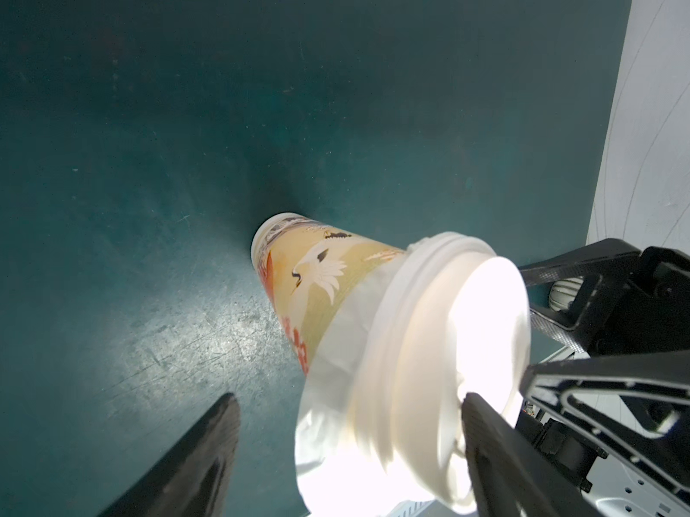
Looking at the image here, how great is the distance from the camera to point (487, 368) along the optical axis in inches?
4.54

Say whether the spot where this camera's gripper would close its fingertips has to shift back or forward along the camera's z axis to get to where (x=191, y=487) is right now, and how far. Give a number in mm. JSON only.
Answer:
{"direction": "back", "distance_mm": 27}

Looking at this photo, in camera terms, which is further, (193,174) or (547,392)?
(193,174)

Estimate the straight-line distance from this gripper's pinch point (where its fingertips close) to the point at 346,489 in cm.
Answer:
2.5

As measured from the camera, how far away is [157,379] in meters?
0.219

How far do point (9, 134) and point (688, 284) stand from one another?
35.5 cm

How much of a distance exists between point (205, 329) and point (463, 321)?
0.198m

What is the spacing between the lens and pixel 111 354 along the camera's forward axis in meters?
0.200

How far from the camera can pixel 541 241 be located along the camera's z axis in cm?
46.0

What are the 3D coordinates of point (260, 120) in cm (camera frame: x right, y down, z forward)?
(-6.2, -9.5, 21.1)

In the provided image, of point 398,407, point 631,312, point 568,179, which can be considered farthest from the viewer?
point 568,179

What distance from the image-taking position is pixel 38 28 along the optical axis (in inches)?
5.84

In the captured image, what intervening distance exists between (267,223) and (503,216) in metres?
0.324

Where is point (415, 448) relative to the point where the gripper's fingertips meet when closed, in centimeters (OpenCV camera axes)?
(2.0, 0.7, -0.5)

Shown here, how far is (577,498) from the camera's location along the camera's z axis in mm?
60

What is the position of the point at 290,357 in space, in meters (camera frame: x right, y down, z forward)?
(-0.050, 0.086, 0.271)

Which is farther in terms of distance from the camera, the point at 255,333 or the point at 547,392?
the point at 255,333

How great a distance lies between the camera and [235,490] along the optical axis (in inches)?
10.84

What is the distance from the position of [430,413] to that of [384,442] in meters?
0.017

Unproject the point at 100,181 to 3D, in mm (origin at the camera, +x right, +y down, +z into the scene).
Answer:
(-146, -44, 175)

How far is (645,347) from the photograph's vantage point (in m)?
0.148

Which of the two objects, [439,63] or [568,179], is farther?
[568,179]

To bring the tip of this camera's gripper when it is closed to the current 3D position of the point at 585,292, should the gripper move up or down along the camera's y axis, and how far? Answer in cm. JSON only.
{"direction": "up", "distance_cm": 3.0}

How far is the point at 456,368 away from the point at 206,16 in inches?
9.15

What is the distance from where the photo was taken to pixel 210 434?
0.078m

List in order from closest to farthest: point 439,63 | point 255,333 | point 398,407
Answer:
1. point 398,407
2. point 255,333
3. point 439,63

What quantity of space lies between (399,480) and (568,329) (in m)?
0.131
